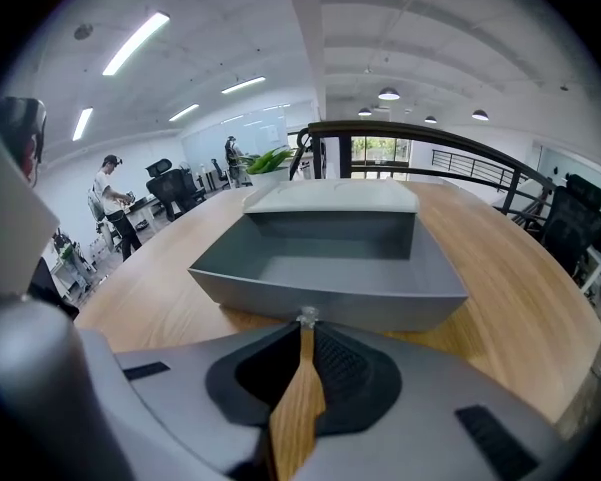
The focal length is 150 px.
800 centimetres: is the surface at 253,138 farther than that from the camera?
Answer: No
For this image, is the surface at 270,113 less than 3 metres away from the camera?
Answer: No
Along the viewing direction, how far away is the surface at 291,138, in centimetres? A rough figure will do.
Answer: Maybe 430 centimetres.
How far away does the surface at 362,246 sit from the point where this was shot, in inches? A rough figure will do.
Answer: Looks like 9 inches.
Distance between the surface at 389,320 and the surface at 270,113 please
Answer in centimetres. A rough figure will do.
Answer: Close to 551 centimetres.
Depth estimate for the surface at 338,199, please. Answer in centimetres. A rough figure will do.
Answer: Maybe 21 centimetres.
